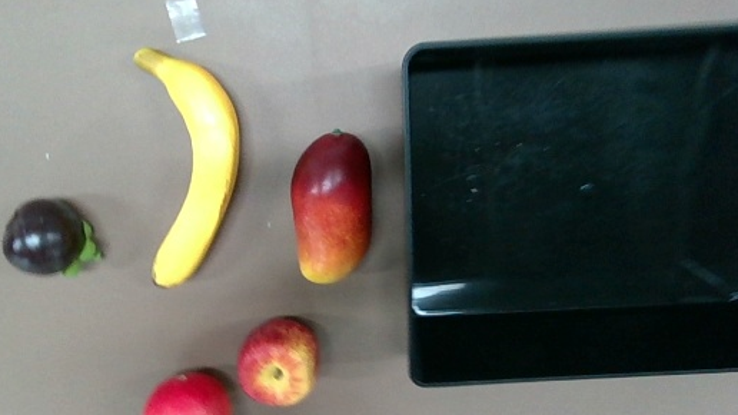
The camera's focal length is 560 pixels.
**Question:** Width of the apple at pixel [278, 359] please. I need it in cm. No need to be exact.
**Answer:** My estimate is 7 centimeters.

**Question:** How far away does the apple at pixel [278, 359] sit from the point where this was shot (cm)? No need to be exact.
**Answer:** Maybe 46 centimeters.

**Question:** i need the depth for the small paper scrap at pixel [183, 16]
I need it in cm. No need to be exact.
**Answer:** Roughly 42 centimeters from the viewpoint.

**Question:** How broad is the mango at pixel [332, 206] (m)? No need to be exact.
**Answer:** roughly 0.06 meters

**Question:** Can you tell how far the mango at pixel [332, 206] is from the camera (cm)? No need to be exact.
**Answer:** I'd estimate 41 centimeters.

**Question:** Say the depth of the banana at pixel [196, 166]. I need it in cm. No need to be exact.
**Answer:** 42 centimeters, roughly.

